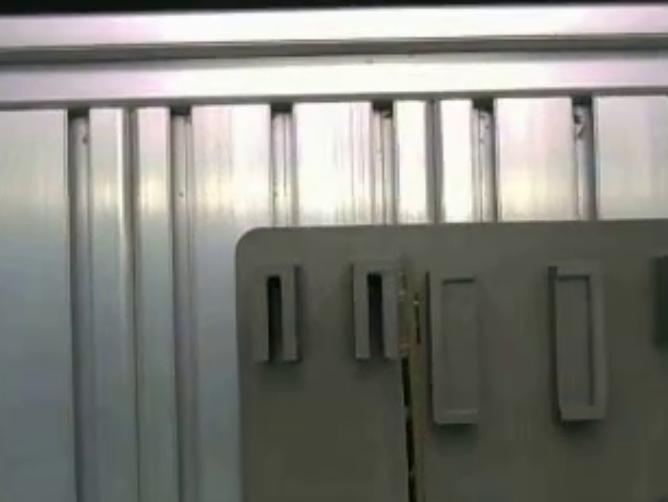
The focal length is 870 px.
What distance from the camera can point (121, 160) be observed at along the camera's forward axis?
345mm

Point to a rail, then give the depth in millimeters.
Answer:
(374, 36), 345 millimeters

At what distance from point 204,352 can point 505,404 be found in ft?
0.39

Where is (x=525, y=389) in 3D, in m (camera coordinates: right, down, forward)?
(0.074, 0.053, 0.329)

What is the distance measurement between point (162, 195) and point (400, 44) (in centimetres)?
11.2

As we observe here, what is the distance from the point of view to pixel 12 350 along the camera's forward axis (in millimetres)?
340

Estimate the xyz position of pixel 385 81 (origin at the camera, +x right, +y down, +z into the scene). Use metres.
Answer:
(0.021, -0.067, 0.345)

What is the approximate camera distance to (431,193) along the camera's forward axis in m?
0.34

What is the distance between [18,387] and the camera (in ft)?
1.11

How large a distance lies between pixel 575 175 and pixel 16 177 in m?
0.22

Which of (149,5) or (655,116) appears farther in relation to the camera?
(149,5)

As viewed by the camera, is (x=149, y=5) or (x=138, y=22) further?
(x=149, y=5)

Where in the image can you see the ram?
(415,439)

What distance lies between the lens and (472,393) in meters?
0.32

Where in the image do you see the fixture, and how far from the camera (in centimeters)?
(549, 485), 32.6 centimeters

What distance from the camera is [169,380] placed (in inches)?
13.36

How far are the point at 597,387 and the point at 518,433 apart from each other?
1.38 inches

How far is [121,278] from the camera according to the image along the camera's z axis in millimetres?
342

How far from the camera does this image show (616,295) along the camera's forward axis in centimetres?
33.0

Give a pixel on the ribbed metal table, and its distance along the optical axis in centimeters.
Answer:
(1, 398), 33.9 centimeters
